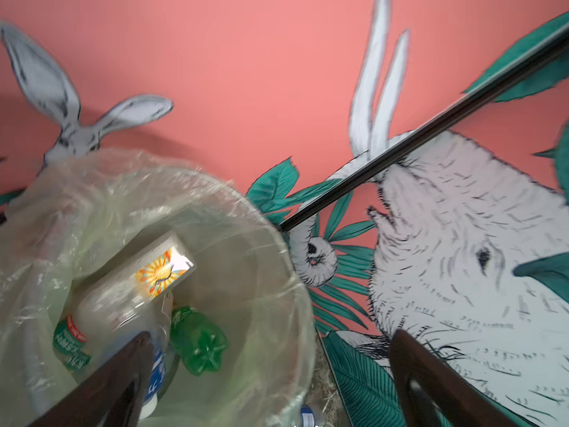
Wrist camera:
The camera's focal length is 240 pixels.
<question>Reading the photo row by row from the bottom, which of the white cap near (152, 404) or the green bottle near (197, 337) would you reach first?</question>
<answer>The white cap</answer>
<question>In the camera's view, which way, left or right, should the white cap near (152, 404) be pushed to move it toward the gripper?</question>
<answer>Right</answer>
